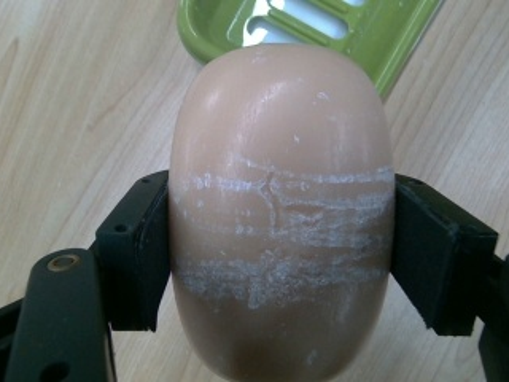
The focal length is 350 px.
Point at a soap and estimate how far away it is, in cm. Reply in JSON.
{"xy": [280, 215], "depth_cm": 7.1}
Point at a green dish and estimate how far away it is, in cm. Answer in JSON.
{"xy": [382, 40], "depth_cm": 16.0}
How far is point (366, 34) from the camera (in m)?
0.161
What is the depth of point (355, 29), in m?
0.161
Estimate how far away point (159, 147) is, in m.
0.181
